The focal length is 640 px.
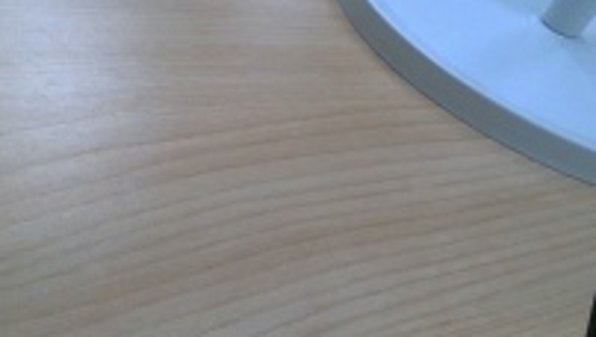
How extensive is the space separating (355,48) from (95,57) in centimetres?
10.6

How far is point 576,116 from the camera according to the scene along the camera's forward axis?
0.256 metres

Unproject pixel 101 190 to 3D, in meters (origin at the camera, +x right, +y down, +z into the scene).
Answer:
(-0.050, 0.005, 0.158)

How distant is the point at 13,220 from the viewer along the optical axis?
0.141m

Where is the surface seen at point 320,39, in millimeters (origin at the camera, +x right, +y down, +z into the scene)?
(7, -49, 259)

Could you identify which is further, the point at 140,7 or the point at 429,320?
the point at 140,7

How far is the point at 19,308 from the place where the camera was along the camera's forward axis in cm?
12.5

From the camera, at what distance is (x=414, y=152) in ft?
0.724

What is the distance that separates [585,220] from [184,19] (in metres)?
0.153

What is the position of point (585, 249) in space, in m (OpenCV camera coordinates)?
(0.088, 0.026, 0.213)

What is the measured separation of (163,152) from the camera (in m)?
0.177

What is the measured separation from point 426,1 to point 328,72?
0.246ft

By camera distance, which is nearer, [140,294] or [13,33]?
[140,294]

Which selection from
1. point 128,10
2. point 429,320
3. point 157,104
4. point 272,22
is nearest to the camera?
point 429,320

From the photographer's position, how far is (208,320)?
140 millimetres

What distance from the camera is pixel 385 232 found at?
0.185m

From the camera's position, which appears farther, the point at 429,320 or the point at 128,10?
the point at 128,10

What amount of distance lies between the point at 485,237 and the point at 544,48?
0.131 m

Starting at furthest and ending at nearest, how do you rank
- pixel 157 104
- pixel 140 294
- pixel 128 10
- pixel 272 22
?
pixel 272 22
pixel 128 10
pixel 157 104
pixel 140 294

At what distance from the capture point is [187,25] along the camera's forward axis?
234 mm

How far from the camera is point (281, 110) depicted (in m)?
0.213

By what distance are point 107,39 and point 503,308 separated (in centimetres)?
14.5

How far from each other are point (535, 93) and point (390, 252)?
113mm
